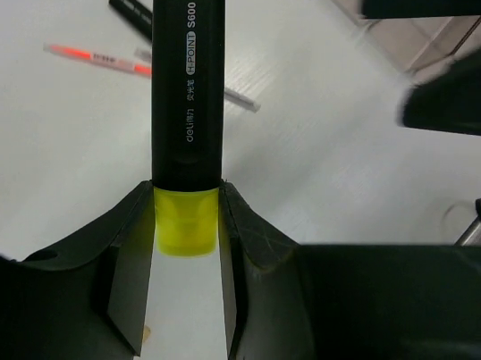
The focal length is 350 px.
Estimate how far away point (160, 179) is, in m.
0.133
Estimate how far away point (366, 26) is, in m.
0.435
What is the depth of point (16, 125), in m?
0.366
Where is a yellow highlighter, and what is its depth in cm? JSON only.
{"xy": [188, 85], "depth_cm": 12.1}
